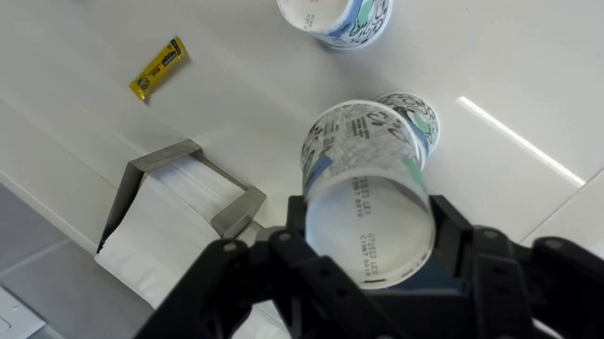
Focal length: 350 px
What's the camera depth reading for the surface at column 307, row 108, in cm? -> 42.1 centimetres
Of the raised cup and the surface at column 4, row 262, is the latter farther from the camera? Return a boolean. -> true
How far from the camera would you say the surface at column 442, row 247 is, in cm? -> 14.7 centimetres
